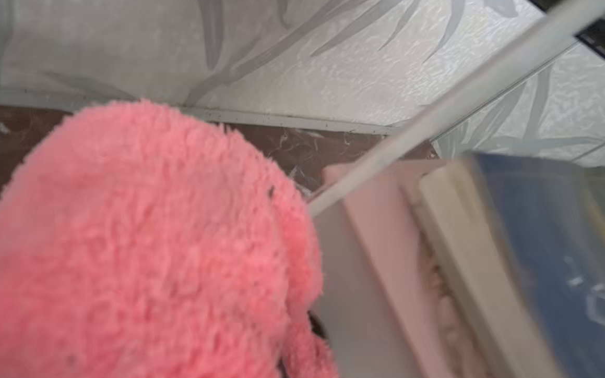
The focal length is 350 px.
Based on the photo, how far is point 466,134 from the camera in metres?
0.82

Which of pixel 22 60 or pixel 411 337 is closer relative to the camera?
pixel 411 337

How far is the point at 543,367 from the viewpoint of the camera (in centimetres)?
10.8

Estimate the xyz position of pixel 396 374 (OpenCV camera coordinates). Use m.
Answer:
(0.024, 0.047, 0.108)

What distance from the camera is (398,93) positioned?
0.65 metres

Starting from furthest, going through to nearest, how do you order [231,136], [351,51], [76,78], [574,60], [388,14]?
[574,60] > [351,51] > [388,14] > [76,78] > [231,136]

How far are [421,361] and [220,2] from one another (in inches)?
12.09

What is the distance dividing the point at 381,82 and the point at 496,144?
1.100 ft

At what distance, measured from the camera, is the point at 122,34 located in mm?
283

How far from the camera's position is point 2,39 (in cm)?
23.1

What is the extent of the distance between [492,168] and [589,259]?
0.220ft

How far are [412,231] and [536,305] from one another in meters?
0.04

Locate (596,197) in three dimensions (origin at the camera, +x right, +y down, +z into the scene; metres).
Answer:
(0.152, 0.002, 0.221)

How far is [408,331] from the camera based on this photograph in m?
0.11

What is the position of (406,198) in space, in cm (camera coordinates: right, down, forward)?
(3.5, 0.2, 13.5)

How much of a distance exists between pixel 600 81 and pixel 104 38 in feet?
2.56

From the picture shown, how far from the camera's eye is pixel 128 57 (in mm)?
307

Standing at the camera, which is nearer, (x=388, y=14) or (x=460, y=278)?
(x=460, y=278)

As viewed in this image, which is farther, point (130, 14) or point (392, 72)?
point (392, 72)

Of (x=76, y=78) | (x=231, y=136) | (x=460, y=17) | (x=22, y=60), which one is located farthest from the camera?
(x=460, y=17)

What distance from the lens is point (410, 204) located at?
13.4 centimetres

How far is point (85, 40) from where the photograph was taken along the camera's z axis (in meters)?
0.27

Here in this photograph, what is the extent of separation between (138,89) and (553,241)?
352mm
